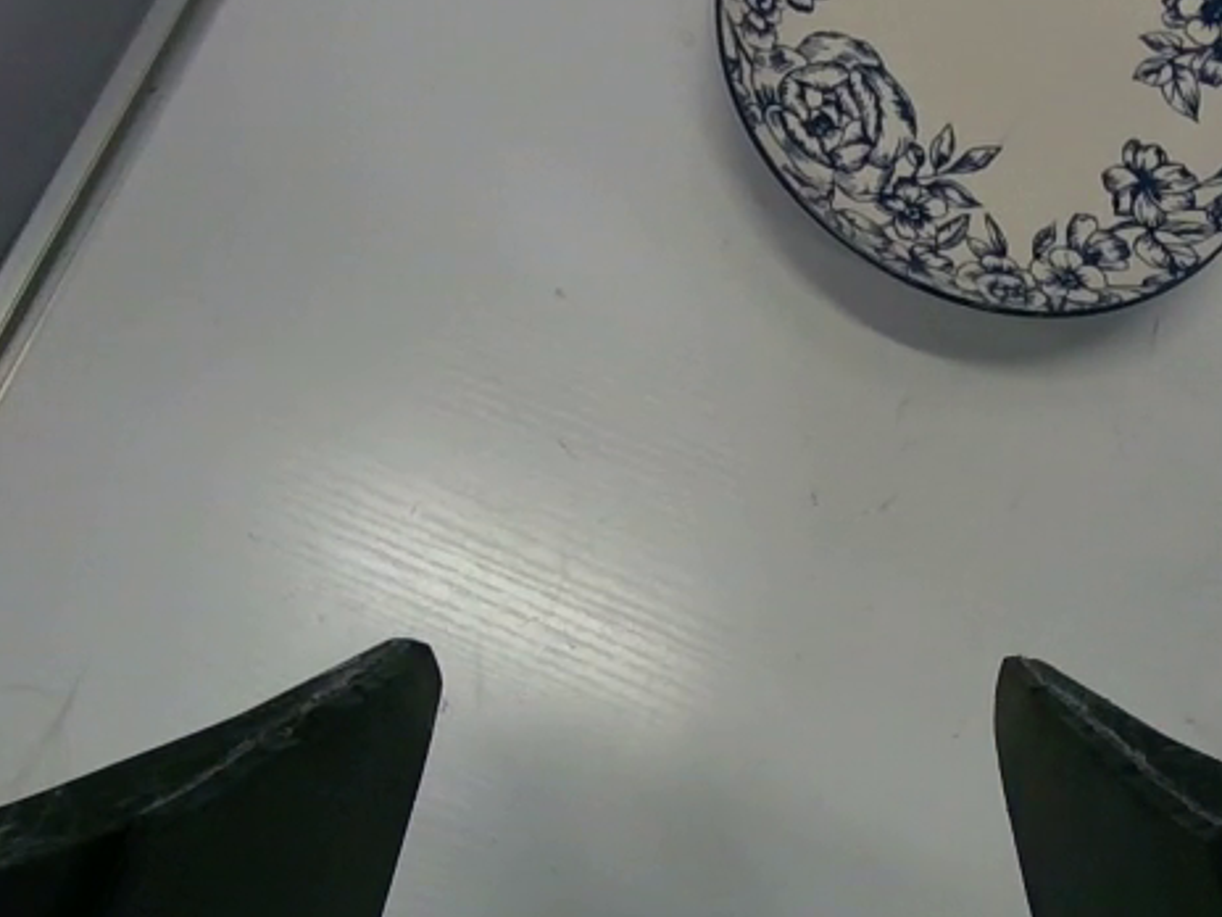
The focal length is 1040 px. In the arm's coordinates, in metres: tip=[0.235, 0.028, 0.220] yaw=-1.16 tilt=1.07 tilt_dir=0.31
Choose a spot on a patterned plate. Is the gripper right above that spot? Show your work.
Patterned plate: at (1017, 106)
Going straight down, the gripper lands at: (622, 715)
Offset right in the image ≈ 0.139 m
Offset up in the image ≈ 0.226 m
Image right, in the arm's axes = (cos(yaw), sin(yaw)) = (cos(-1.16), sin(-1.16)) = (0.399, -0.917)
Image up, in the arm's axes = (-sin(yaw), cos(yaw)) = (0.917, 0.399)
Move = offset right × image right + offset up × image up = 0.139 × (0.399, -0.917) + 0.226 × (0.917, 0.399) = (0.263, -0.037) m
Goal = tip + move = (0.235, 0.028) + (0.263, -0.037) = (0.498, -0.009) m
Distance to move = √(0.263² + (-0.037)²) = 0.266 m
Lined up (within 0.02 m)? 0.266 ≥ 0.02, so no
